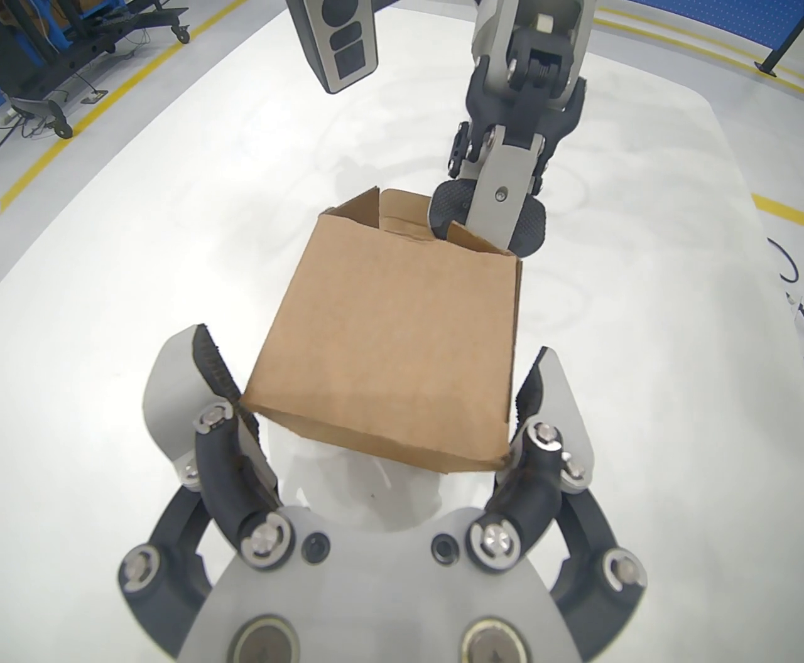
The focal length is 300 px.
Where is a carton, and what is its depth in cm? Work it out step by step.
Location: (391, 331)
Edges: (284, 295), (514, 356)
Span in the image = √((514 - 284)² + (356 - 295)²) = 238 px
True span ≈ 8.3 cm
Depth = focal length · true span / span in the image = 300 · 8.3 / 238 = 10.5 cm
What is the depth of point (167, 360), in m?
0.085
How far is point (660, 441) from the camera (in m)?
0.166
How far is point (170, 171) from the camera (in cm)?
24.2
